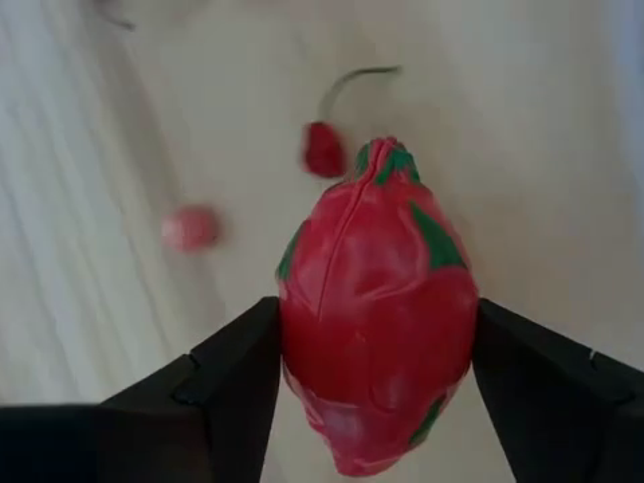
The spot at pixel (591,55) vs the spot at pixel (497,427): is the first one nearer the camera?
Answer:
no
When you look at this photo, can you tell me which of the two, the spot at pixel (641,44) or the spot at pixel (256,99), is positioned farther away from the camera that took it?
Answer:
The more distant is the spot at pixel (256,99).
What's the camera's distance to the spot at pixel (586,293) in cm?
Answer:
It's about 15.9 cm away.
What's the distance to the spot at pixel (287,443) from the camera position in cm?
Answer:
Estimated at 22.3 cm.
